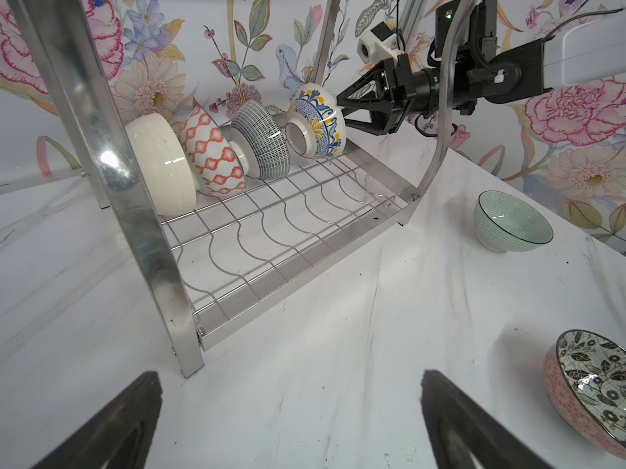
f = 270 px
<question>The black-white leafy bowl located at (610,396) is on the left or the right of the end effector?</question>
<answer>Right.</answer>
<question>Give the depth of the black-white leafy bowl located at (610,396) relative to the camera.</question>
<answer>Approx. 30.6 centimetres.</answer>
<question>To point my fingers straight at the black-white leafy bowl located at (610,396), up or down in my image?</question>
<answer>Down.</answer>
